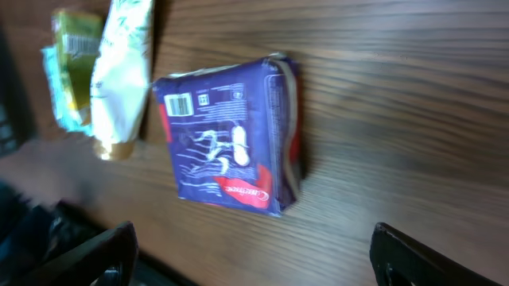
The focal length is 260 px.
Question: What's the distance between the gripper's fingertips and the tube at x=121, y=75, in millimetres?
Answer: 259mm.

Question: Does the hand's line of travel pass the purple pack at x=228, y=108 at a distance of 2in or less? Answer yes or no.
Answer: yes

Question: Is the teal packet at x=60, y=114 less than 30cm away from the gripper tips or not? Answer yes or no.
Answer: no

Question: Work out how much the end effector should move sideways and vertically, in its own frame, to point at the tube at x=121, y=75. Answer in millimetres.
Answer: You'd move 145mm left and 20mm up.

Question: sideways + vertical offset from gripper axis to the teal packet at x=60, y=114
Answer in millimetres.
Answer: It's 285mm left and 48mm down.

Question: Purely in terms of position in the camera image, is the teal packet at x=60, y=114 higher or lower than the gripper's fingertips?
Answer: In the camera image, the teal packet at x=60, y=114 appears higher than the gripper's fingertips.

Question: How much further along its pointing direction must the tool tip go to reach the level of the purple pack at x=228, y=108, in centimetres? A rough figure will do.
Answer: 12cm along the approach axis.

